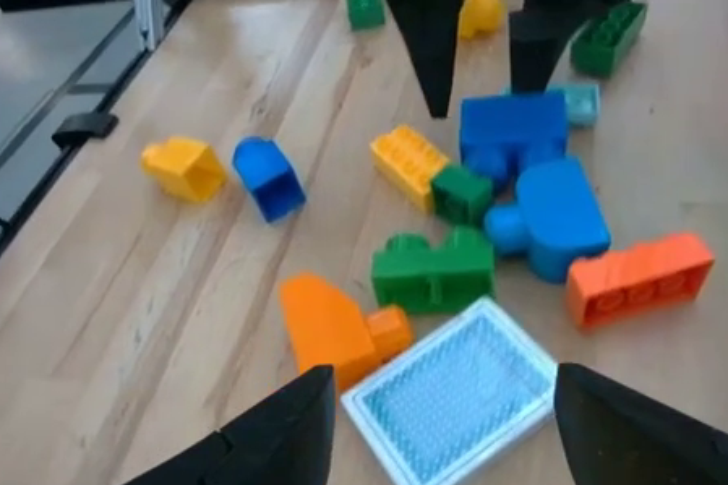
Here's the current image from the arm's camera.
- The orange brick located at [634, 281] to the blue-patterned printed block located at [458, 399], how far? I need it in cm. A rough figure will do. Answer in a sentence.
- A string stretched from the orange brick located at [634, 281] to the blue-patterned printed block located at [458, 399] would measure 10 cm.
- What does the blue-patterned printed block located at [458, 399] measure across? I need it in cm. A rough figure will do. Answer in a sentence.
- The physical width of the blue-patterned printed block located at [458, 399] comes out to 6 cm.
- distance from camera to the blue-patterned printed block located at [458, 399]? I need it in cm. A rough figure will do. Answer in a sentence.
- Along the camera's viewing axis, the blue-patterned printed block located at [458, 399] is 24 cm out.
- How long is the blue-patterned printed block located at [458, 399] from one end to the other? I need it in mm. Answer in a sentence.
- The longest measurement of the blue-patterned printed block located at [458, 399] is around 90 mm.
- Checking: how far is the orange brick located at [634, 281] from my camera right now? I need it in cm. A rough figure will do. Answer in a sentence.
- The camera sees the orange brick located at [634, 281] at a depth of 24 cm.
